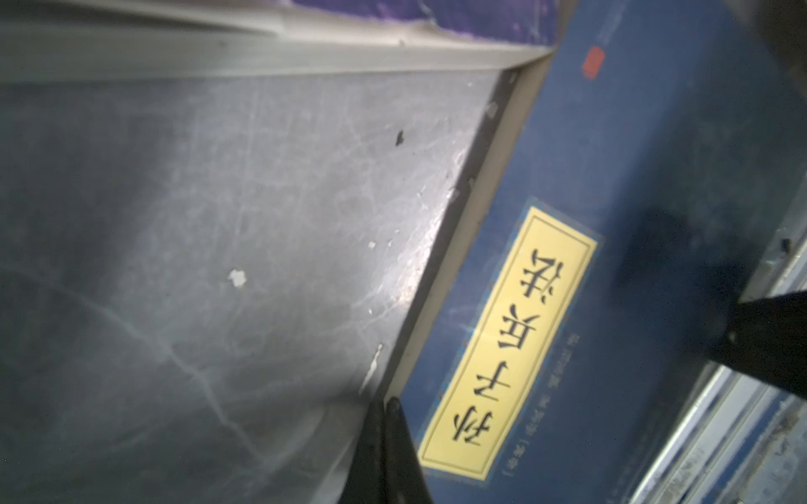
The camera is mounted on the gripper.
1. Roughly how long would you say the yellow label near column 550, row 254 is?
8.2 cm
